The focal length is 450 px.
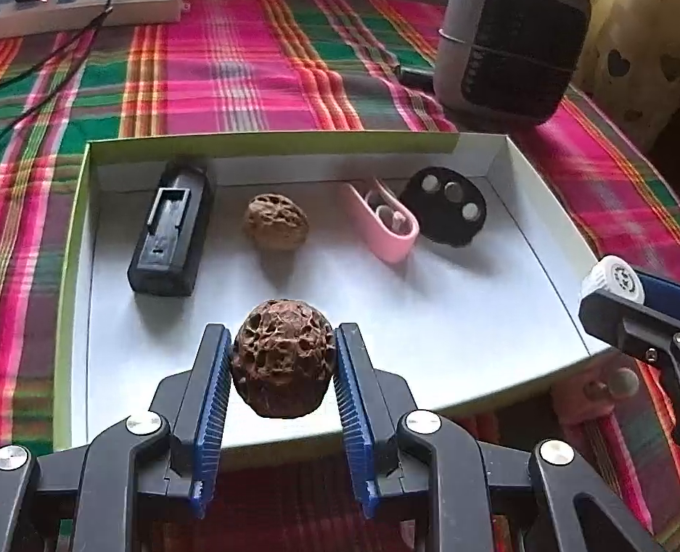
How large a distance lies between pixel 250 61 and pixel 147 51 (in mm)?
85

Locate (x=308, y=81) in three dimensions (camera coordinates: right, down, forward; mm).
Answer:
(-21, -142, 305)

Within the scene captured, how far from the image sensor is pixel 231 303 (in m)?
0.19

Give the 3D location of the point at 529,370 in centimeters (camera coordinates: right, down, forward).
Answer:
(9.2, 4.7, 20.1)

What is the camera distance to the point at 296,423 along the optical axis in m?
0.16

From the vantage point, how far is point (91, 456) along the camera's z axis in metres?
0.07

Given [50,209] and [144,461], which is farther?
[50,209]

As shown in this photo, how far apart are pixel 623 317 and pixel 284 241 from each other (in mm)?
145

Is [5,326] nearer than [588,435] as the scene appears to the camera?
Yes

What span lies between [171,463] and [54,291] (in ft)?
0.46

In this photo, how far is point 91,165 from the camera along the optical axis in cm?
18.3

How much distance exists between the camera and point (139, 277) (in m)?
0.17

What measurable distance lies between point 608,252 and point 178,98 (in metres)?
0.31

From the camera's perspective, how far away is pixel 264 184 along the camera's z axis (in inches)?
9.14

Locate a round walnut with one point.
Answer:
[281,365]

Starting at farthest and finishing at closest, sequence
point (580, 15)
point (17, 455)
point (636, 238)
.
point (636, 238), point (580, 15), point (17, 455)

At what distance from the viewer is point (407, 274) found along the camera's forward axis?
0.22m

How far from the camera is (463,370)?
0.636 feet
